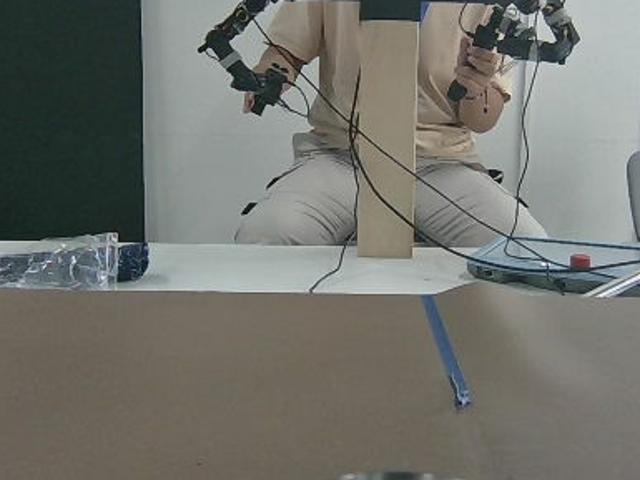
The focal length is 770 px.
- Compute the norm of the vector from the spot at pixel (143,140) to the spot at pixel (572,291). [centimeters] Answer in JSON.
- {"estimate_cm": 176}
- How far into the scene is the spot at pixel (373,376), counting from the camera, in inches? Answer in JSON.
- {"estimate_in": 20}
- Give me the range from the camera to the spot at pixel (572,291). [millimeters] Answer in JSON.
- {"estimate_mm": 1084}
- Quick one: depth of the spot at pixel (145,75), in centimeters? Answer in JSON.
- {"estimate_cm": 250}
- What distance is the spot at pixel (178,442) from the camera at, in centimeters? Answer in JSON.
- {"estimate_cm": 42}
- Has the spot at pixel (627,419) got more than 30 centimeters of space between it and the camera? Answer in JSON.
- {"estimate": true}
